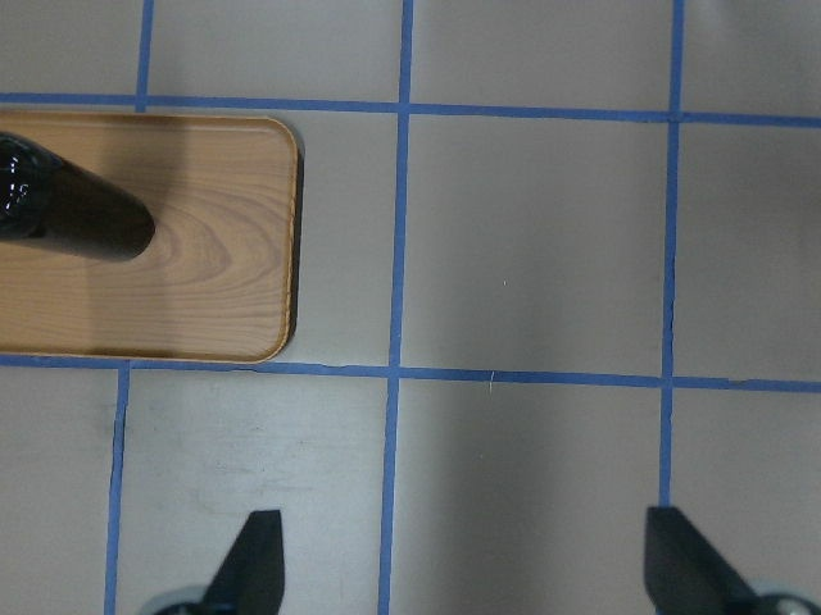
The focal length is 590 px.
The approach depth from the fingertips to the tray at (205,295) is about thirty-eight centimetres.
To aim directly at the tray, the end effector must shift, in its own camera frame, up.
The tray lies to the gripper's left.
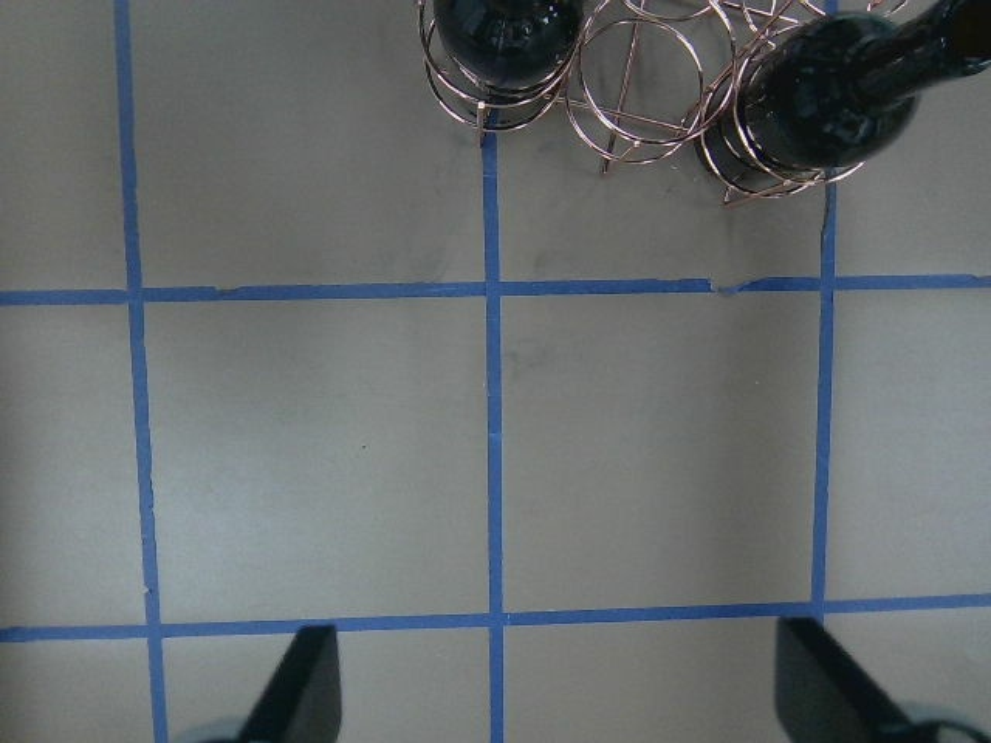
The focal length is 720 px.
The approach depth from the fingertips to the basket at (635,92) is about thirty-five centimetres.
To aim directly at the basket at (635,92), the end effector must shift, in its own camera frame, up.
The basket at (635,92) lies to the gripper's right.
